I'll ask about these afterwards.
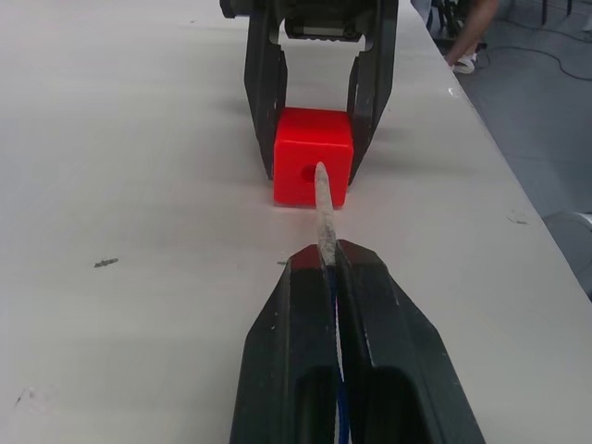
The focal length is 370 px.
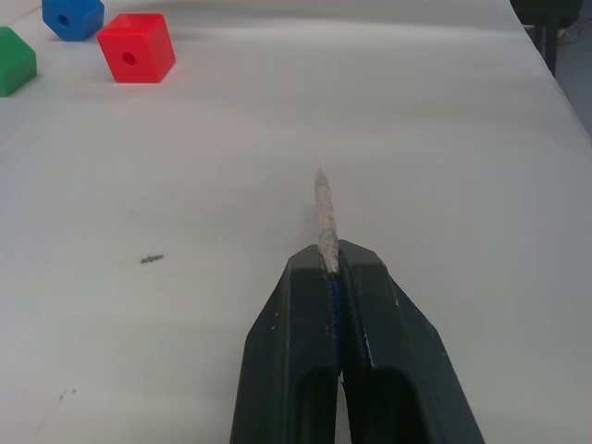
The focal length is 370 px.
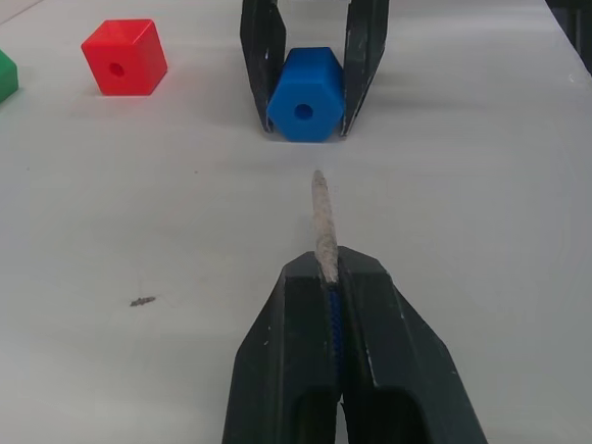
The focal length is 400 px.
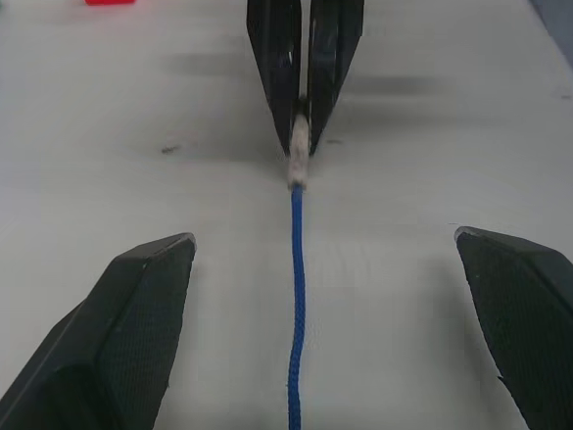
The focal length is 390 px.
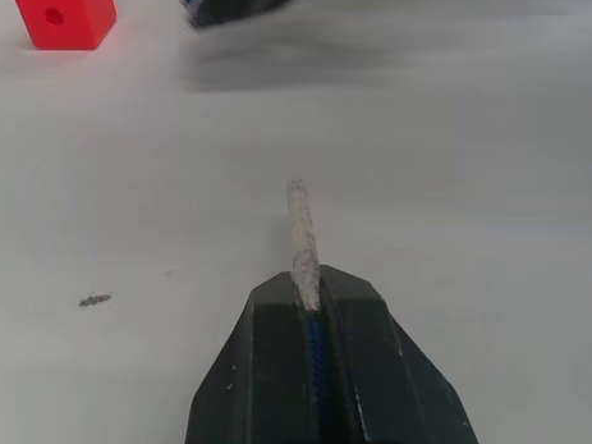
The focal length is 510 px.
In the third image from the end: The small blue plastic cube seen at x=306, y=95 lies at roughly 6.1 inches from the camera.
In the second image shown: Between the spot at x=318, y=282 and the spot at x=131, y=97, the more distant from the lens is the spot at x=131, y=97.
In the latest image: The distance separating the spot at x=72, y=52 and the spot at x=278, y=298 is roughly 7.3 inches.
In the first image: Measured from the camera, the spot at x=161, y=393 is 3.8 inches away.
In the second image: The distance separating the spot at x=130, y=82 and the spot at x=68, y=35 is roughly 3.6 inches.
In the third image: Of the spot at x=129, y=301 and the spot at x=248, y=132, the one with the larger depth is the spot at x=248, y=132.
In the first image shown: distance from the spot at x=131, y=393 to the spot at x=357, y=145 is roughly 4.5 inches
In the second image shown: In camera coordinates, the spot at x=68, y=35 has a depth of 10.0 inches.
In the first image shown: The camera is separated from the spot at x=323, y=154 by 5.2 inches.
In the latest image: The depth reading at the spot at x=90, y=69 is 8.1 inches.
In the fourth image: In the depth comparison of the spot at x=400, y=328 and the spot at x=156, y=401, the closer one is the spot at x=156, y=401.
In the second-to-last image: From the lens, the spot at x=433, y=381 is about 3.8 inches away.
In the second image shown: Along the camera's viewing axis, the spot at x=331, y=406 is 2.4 inches out.
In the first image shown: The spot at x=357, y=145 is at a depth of 5.7 inches.
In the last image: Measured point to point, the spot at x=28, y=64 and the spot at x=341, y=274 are 7.4 inches apart.
